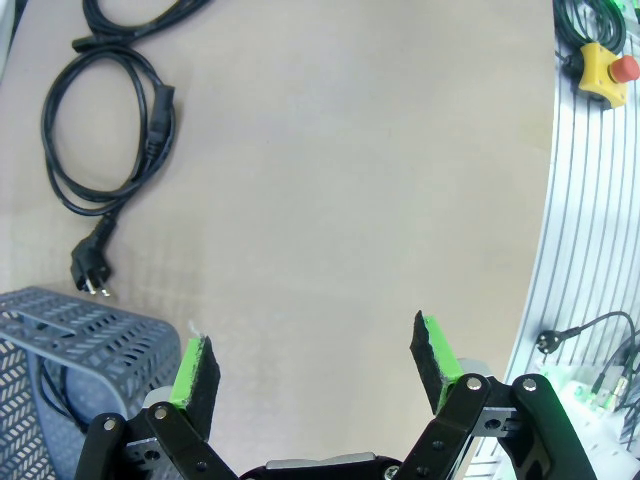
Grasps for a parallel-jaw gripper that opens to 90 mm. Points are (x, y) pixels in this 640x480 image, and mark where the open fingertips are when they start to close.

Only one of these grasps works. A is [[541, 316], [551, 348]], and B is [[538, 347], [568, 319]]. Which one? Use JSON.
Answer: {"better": "A", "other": "too_narrow"}

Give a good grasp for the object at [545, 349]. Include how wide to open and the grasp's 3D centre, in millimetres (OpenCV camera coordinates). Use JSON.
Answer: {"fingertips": [[552, 313], [562, 344]], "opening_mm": 60, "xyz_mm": [347, 123, 443]}

